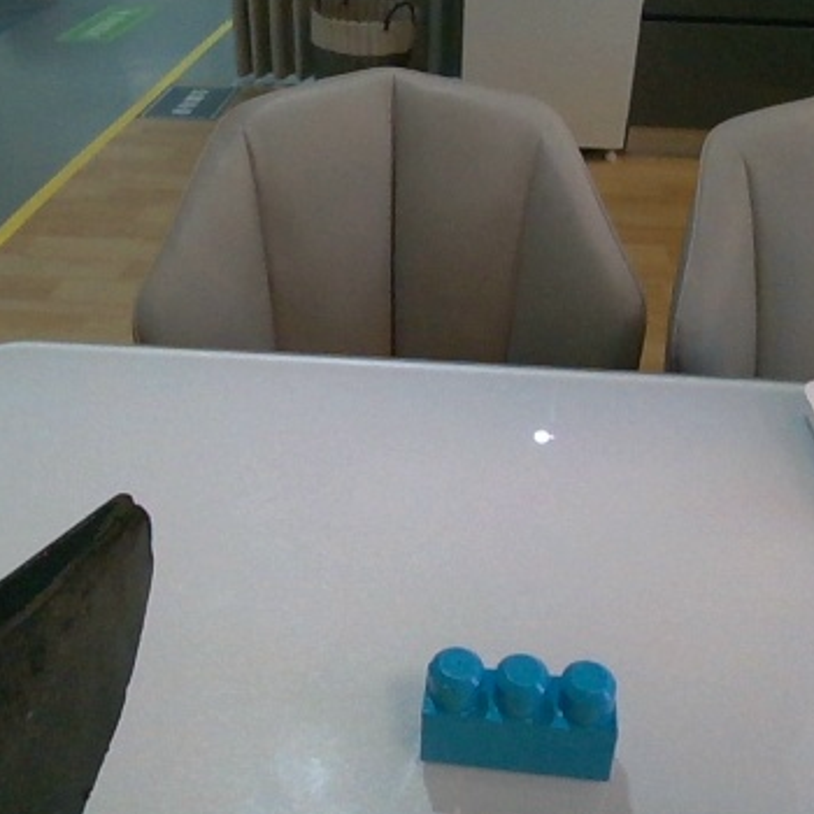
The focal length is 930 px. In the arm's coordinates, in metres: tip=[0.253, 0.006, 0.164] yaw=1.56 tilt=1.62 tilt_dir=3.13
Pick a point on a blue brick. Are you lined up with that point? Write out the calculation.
Blue brick: at (517, 712)
Where the gripper would land if it went straight down: below the picture
Offset right in the picture ≈ 0.038 m
Offset up in the picture ≈ 0.231 m
Picture right, in the arm's axes = (cos(yaw), sin(yaw)) = (cos(1.56), sin(1.56)) = (0.011, 1.000)
Picture up, in the arm's axes = (-sin(yaw), cos(yaw)) = (-1.000, 0.011)
Move = offset right × picture right + offset up × picture up = 0.038 × (0.011, 1.000) + 0.231 × (-1.000, 0.011) = (-0.231, 0.041) m
Target = tip + move = (0.253, 0.006) + (-0.231, 0.041) = (0.022, 0.047) m
Length of the move = √((-0.231)² + 0.041²) = 0.235 m
Lined up (within 0.02 m)? 0.235 ≥ 0.02, so no
